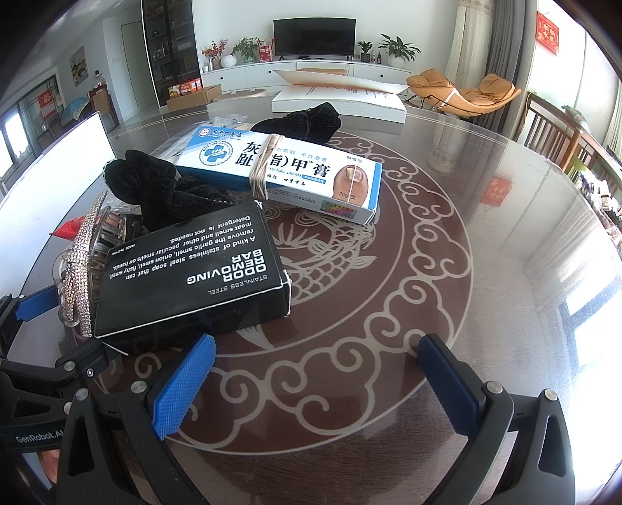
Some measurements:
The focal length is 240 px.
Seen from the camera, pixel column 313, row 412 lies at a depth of 95 millimetres.
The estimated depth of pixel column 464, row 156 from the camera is 247 millimetres.
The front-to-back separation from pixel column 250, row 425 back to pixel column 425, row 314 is 33 millimetres.
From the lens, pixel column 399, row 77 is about 1827 millimetres away.
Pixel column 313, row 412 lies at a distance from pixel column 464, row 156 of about 329 millimetres.
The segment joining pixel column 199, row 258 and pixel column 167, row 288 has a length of 21 millimetres.
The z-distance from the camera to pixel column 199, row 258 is 103 millimetres.
